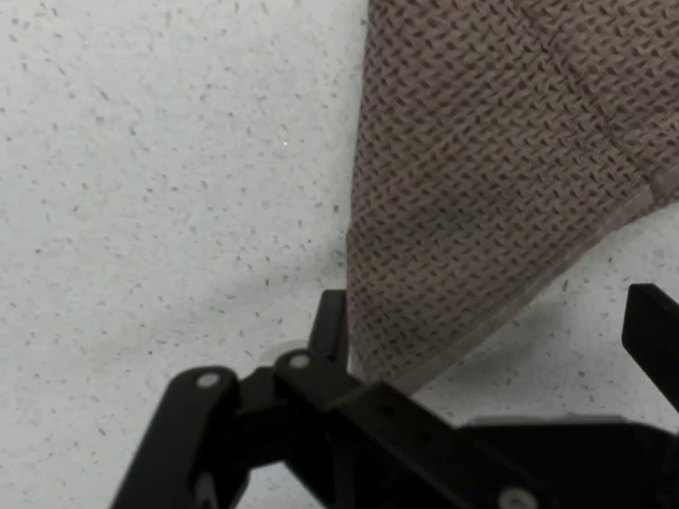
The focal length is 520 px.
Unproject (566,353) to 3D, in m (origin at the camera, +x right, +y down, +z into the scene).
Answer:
(0.090, 0.039, 0.199)

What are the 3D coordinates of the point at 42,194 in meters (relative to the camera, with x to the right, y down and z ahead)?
(-0.119, -0.025, 0.222)

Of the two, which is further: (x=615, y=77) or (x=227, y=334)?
(x=227, y=334)

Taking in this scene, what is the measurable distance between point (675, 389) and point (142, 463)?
0.12 metres

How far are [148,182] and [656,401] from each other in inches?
8.65

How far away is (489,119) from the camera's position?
0.15 m

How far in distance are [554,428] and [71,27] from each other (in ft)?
0.67

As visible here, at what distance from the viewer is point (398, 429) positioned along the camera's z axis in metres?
0.09

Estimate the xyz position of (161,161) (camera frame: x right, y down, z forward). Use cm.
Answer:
(-6.8, -3.6, 20.5)

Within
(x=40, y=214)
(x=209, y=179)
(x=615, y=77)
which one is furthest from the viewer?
(x=40, y=214)

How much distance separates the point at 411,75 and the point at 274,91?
58 millimetres

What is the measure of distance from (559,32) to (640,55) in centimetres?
2.5

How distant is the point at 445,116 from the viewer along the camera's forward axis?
0.496 feet

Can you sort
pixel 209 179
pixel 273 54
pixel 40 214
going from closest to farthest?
1. pixel 273 54
2. pixel 209 179
3. pixel 40 214

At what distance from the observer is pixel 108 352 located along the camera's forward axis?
246 millimetres

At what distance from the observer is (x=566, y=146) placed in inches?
6.15

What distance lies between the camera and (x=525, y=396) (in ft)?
0.69

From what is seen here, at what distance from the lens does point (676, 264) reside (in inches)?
6.96

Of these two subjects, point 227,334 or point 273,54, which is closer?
point 273,54

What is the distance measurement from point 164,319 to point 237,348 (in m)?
0.03

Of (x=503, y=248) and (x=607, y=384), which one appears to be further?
(x=607, y=384)

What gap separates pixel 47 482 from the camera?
0.29 metres

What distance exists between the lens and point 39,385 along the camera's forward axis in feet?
0.86
